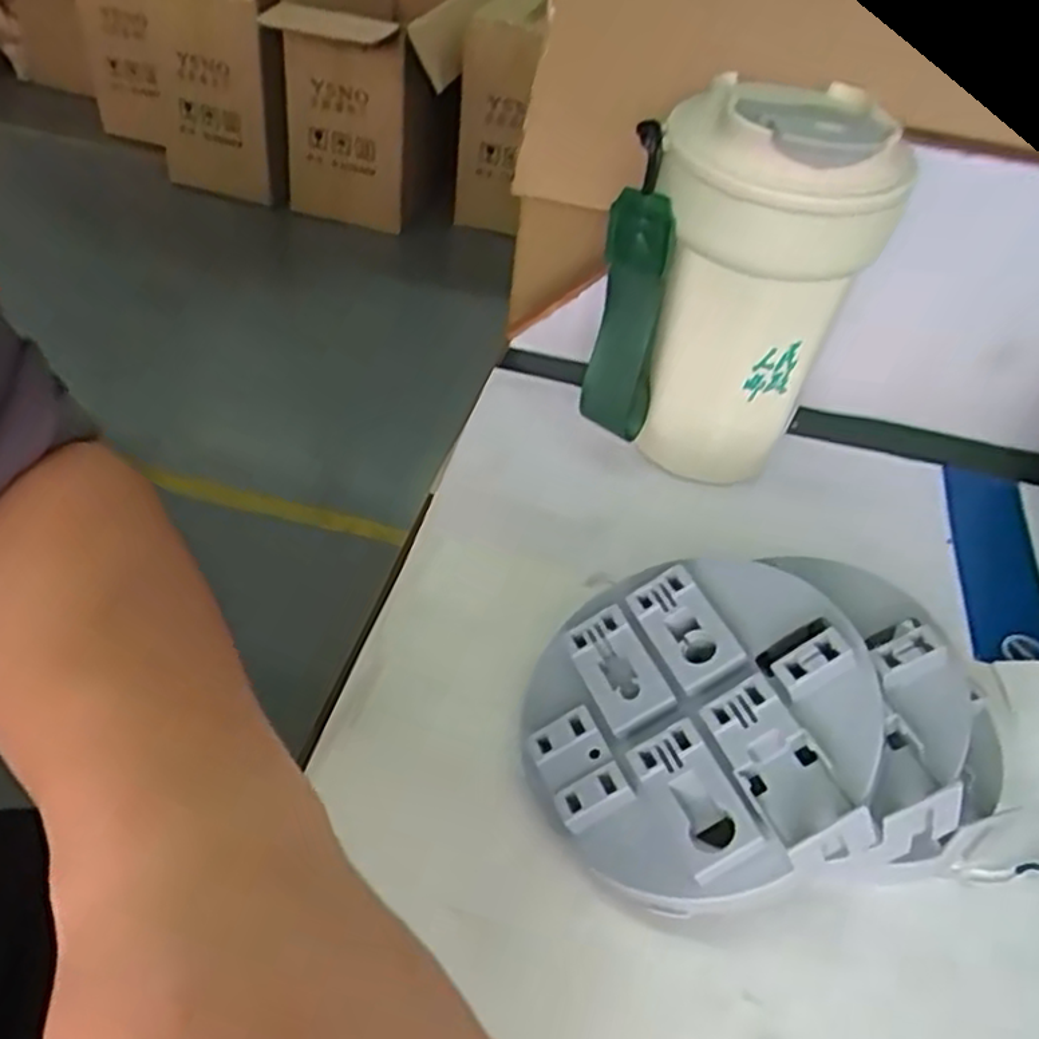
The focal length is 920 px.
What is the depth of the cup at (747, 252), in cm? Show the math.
Edges: (849, 85), (648, 458)
Actual size ~ 17.2 cm
Apparent size = sqrt((849 - 648)**2 + (458 - 85)**2) = 424 px
Depth = focal length * actual size / apparent size = 920 * 17.2 / 424 = 37.3 cm
